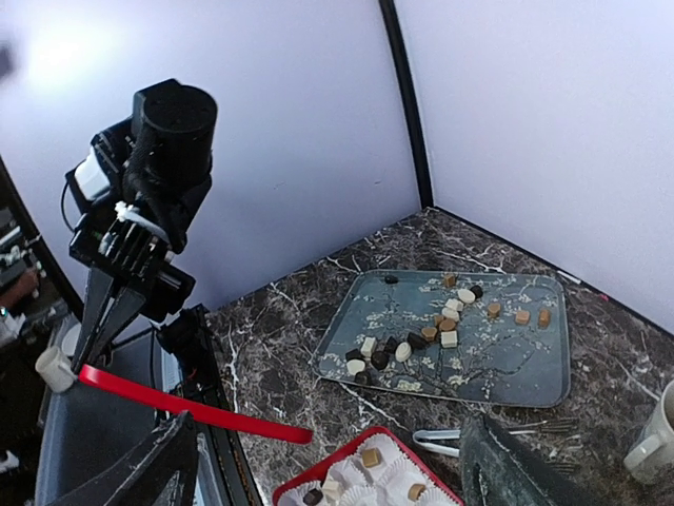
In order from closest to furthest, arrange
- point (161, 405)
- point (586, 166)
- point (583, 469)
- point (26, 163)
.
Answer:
point (161, 405) → point (583, 469) → point (586, 166) → point (26, 163)

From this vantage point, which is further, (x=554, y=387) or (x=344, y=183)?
(x=344, y=183)

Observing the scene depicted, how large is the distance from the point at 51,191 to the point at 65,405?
516 mm

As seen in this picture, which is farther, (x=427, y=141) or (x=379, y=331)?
(x=427, y=141)

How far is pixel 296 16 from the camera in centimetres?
72.4

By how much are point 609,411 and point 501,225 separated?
1.749ft

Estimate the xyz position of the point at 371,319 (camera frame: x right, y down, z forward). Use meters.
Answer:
(0.088, 0.131, 0.704)

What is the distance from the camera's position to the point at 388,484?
1.368 feet

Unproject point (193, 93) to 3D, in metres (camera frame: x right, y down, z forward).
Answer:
(-0.100, -0.120, 0.240)

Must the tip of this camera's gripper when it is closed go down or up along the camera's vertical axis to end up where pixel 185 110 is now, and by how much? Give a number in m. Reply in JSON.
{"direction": "up", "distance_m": 0.154}

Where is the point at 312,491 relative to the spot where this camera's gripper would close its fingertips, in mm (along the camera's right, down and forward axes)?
(-20, 269, 321)

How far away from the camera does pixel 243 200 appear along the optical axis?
33.63 inches

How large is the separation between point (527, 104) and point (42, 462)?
50.16 inches

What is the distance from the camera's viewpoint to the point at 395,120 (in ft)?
3.122

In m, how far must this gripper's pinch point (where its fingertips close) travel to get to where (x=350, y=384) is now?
0.519

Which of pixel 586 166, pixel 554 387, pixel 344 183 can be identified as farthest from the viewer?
pixel 344 183

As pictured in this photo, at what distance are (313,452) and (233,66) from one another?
77.8 cm

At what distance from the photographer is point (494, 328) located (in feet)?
1.935

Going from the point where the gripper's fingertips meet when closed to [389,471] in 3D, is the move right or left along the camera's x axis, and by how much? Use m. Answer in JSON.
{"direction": "right", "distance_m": 0.083}

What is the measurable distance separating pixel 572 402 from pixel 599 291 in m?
0.284

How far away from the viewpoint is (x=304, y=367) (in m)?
0.649

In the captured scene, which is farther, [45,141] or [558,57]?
[45,141]

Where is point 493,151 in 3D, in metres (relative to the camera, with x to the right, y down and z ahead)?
(0.382, -0.234, 0.746)

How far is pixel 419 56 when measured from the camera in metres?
0.815

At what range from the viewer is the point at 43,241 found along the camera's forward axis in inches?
26.17

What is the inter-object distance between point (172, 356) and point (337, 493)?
516 millimetres

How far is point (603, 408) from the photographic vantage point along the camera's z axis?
1.294 feet
